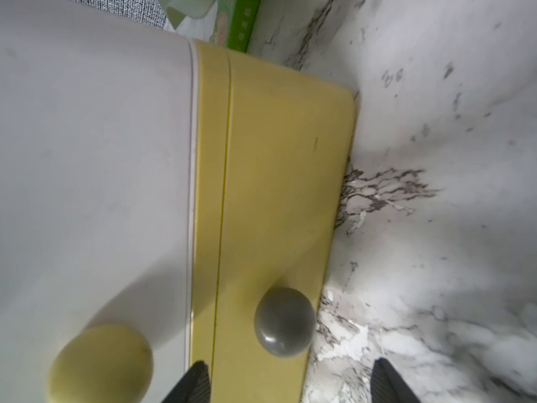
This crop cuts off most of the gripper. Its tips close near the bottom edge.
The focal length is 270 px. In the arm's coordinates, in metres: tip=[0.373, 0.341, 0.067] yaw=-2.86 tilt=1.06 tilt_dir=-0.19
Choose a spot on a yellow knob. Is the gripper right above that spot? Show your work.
Yellow knob: pixel (100, 373)
Going straight down, the gripper lands at: (376, 345)
Offset right in the image ≈ -0.014 m
Offset up in the image ≈ 0.011 m (measured in the arm's xy plane; from this camera angle, the point appears below the landing spot)
Image right, in the arm's axes = (cos(yaw), sin(yaw)) = (cos(-2.86), sin(-2.86)) = (-0.961, -0.278)
Image up, in the arm's axes = (-sin(yaw), cos(yaw)) = (0.278, -0.961)
Move = offset right · image right + offset up · image up = -0.014 · (-0.961, -0.278) + 0.011 · (0.278, -0.961) = (0.017, -0.007) m
New position = tip + move = (0.373, 0.341) + (0.017, -0.007) = (0.390, 0.334) m
Length of the move = √(0.017² + (-0.007)²) = 0.018 m
Lined up (within 0.02 m)? 0.018 < 0.02, so yes
